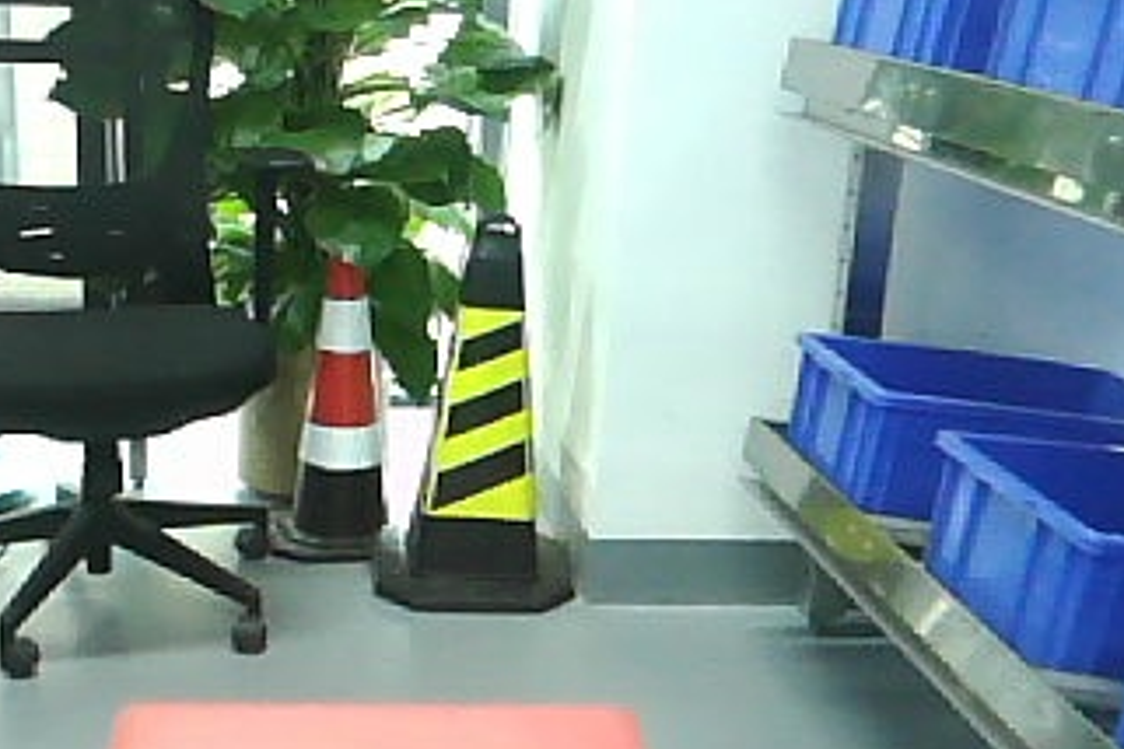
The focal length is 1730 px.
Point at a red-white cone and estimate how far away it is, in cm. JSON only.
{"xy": [334, 523], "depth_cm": 302.9}
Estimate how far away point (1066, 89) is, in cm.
173.2
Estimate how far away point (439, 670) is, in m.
2.56
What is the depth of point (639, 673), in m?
2.56
